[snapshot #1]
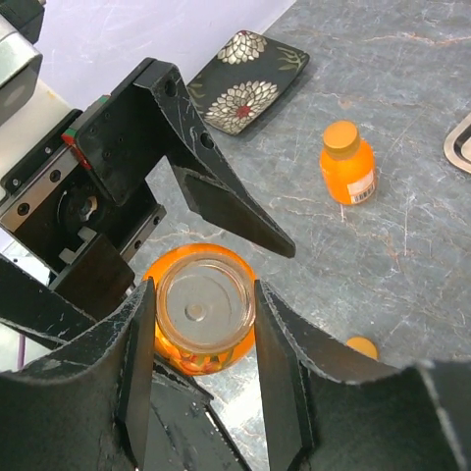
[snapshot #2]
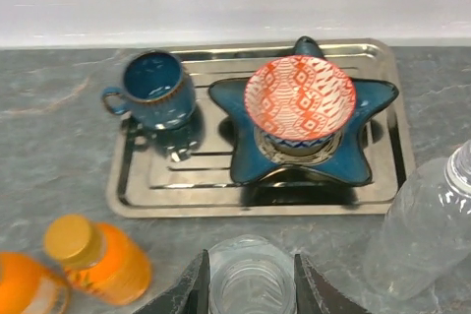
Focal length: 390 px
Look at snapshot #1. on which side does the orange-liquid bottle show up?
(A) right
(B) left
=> A
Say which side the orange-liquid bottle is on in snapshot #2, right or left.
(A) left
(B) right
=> A
